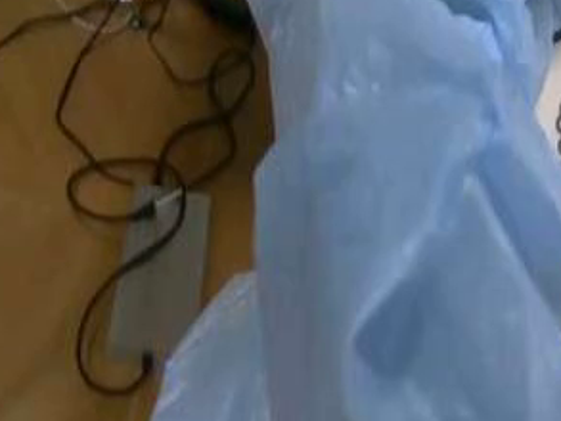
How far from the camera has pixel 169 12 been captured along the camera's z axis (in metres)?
1.455

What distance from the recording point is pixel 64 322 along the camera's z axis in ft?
3.470

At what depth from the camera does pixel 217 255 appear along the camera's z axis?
1.161 metres

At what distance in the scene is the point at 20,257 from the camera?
110.5 cm

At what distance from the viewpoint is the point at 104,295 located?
1.090 metres

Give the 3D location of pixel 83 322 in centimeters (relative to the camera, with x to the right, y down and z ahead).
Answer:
(-31.4, 14.0, 106.2)

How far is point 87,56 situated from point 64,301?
44.1cm

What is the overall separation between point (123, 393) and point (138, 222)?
24.3 centimetres

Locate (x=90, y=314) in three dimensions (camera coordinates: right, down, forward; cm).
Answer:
(-30.5, 13.2, 107.1)

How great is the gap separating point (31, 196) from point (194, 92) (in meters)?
0.356

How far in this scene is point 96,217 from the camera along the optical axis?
45.89 inches

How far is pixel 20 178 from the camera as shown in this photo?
1181mm

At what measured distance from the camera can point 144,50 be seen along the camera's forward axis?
1.386 m

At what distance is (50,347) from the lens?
1.034 meters

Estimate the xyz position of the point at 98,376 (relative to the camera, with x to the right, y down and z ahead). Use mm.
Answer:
(-281, 198, 1020)
